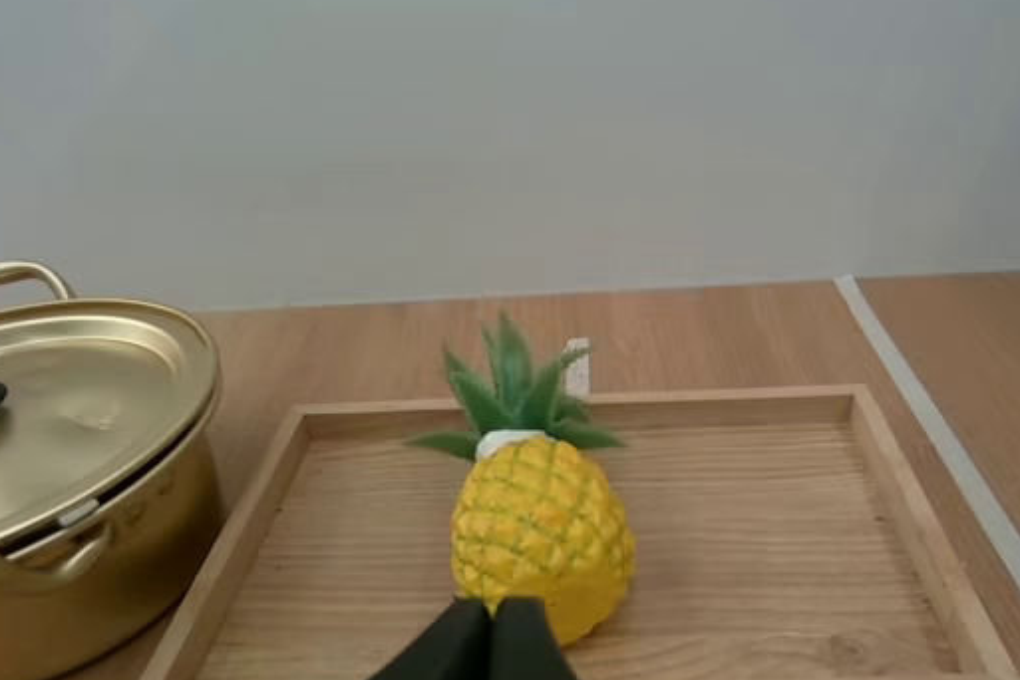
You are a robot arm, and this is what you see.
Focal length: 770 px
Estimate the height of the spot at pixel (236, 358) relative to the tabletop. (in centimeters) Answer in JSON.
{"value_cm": 0.0}
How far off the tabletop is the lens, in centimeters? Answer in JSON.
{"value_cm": 21.7}
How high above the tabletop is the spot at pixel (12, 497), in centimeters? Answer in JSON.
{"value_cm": 7.3}
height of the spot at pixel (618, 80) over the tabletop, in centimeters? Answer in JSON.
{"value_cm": 12.3}
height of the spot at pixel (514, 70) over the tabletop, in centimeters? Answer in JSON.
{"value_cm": 13.1}
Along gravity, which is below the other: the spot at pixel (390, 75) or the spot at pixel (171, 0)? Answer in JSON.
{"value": "spot at pixel (390, 75)"}
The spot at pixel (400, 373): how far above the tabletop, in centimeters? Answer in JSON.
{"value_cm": 0.0}
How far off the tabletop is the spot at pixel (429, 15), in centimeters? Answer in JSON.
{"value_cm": 16.0}
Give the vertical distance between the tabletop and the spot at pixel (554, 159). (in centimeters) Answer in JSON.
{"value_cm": 8.3}
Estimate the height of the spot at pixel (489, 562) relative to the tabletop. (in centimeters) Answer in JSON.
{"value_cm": 5.5}
